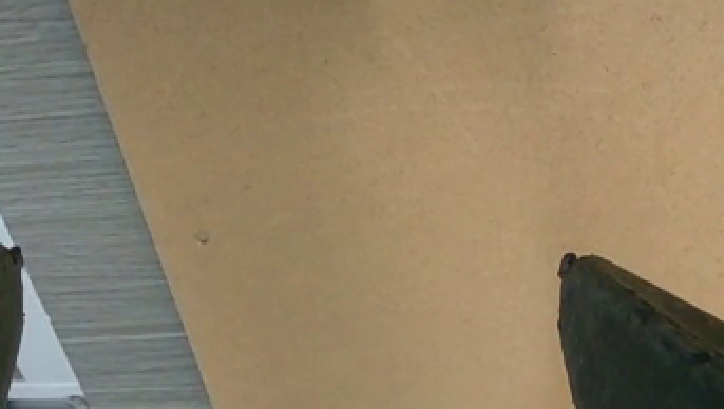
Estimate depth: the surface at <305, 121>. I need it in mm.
212 millimetres
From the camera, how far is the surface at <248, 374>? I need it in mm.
277 millimetres
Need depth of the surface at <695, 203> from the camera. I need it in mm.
225 millimetres
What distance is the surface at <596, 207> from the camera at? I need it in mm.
227 millimetres
